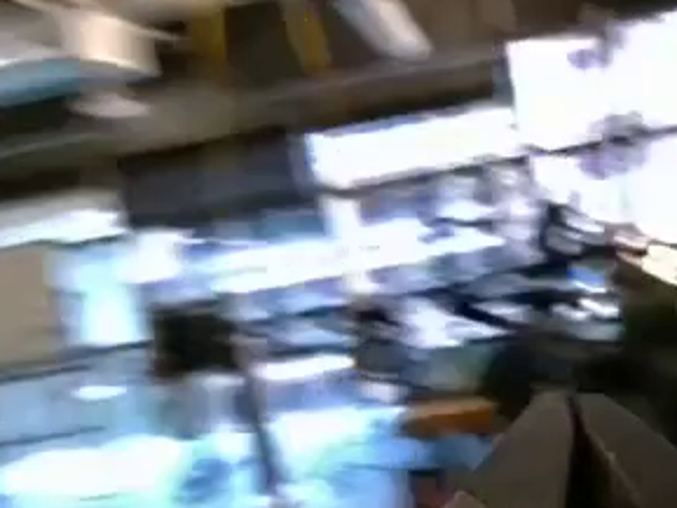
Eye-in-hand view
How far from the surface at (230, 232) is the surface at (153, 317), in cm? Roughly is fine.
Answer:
The distance is about 59 centimetres.
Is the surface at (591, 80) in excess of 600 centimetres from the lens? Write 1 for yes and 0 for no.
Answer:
0
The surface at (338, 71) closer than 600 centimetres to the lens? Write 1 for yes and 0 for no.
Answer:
1
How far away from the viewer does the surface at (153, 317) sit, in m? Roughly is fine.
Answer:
Depth: 4.21 metres.
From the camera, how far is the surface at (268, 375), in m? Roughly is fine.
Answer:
Maybe 4.06 metres.
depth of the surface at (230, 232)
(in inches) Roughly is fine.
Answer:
169 inches.
